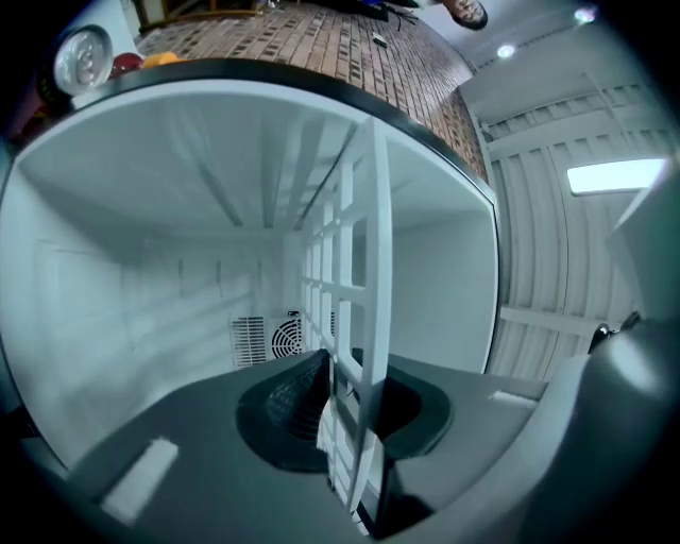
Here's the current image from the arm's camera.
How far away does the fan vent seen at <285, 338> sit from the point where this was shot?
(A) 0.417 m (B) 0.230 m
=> (B) 0.230 m
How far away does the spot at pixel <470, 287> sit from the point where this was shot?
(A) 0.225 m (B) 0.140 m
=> (B) 0.140 m
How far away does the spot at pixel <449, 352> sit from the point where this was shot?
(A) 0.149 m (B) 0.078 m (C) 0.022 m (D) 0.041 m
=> (A) 0.149 m
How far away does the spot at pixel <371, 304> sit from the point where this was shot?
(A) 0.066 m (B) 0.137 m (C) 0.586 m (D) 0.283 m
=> (A) 0.066 m
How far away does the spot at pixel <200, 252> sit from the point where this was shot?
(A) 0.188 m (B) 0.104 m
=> (A) 0.188 m
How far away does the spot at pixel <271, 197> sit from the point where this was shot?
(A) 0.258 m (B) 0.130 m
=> (B) 0.130 m
